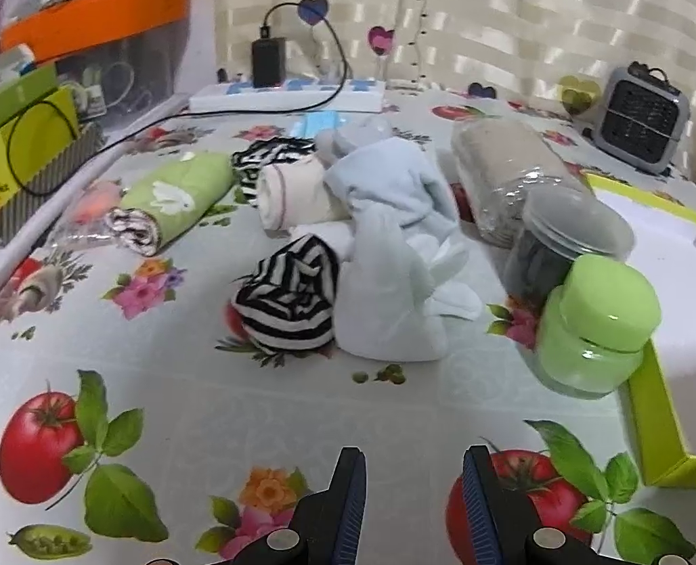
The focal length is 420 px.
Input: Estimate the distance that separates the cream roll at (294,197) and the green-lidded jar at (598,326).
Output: Roughly 7.3 inches in a straight line.
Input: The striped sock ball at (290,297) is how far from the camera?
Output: The camera is 8.1 inches from the striped sock ball at (290,297).
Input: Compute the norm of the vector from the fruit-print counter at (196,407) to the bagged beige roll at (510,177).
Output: Around 8.9 inches, point to point.
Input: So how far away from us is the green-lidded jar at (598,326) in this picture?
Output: Around 6.2 inches.
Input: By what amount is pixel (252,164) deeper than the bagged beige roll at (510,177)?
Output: Estimated 2.2 inches.
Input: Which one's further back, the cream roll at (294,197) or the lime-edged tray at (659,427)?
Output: The more distant is the cream roll.
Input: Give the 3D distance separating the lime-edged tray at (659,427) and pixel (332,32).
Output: Around 24.1 inches.
